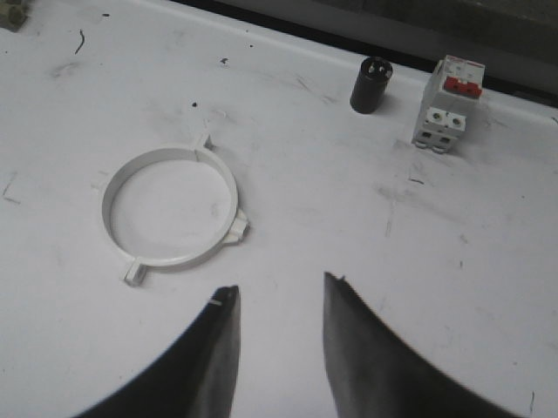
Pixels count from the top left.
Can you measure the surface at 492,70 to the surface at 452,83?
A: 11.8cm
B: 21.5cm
A
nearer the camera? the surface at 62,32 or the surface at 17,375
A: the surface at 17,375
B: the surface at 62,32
A
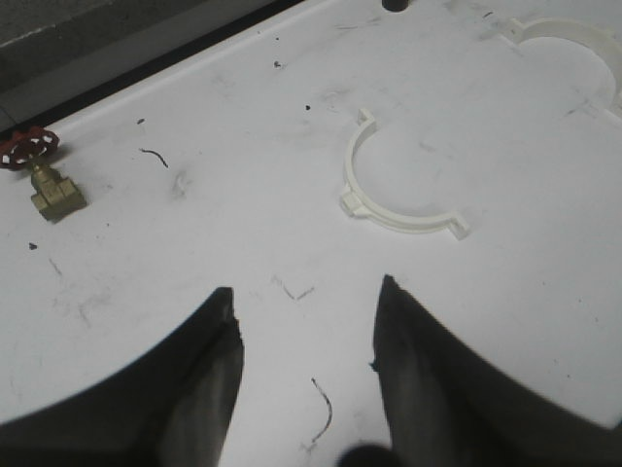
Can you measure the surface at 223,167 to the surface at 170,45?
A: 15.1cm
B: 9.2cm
A
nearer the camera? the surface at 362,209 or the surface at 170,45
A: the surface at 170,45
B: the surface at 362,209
B
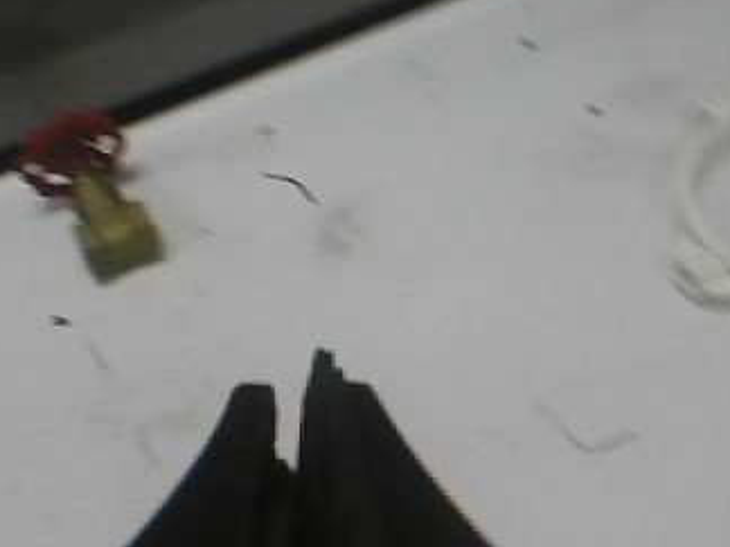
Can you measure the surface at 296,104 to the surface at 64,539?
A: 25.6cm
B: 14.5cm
A
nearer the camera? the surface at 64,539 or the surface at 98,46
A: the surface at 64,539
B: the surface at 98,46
A
